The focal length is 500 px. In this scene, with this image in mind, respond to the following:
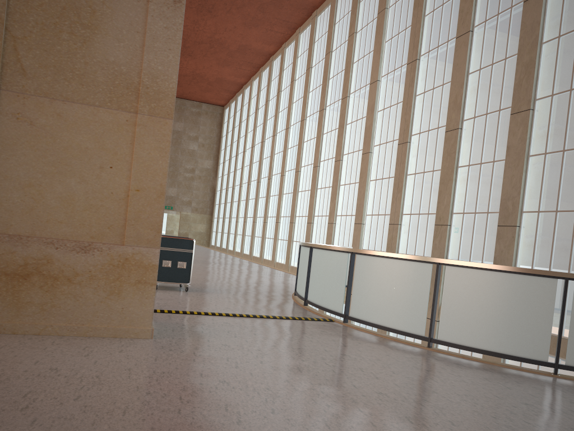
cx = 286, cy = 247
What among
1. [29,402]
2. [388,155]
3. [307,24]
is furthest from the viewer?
[307,24]

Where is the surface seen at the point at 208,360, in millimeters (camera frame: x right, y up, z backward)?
(-1108, -1592, -7026)

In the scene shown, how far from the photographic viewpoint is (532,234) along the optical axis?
14.4 metres

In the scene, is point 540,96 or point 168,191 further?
point 168,191

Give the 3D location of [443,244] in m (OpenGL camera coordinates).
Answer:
(5.69, 0.11, -18.09)

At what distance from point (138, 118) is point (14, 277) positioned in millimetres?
3006

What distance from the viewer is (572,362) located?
8.39m

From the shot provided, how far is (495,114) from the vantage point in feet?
53.7

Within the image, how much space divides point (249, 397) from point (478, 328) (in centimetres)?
525

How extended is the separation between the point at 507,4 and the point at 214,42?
29.5 m

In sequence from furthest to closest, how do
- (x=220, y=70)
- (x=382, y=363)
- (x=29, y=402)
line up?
1. (x=220, y=70)
2. (x=382, y=363)
3. (x=29, y=402)

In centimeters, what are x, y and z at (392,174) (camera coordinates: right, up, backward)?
(473, 328, -2222)

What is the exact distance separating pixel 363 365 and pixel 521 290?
10.8ft

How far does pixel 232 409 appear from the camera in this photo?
17.0 feet

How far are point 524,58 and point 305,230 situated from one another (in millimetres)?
18193

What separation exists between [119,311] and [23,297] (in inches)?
54.3

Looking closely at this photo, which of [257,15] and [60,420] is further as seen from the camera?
[257,15]

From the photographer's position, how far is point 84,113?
7516mm

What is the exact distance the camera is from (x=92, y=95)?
754 cm

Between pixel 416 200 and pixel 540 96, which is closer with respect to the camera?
pixel 540 96

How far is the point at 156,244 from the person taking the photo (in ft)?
26.0

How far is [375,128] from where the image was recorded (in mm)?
24186

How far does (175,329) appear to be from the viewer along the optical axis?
893cm
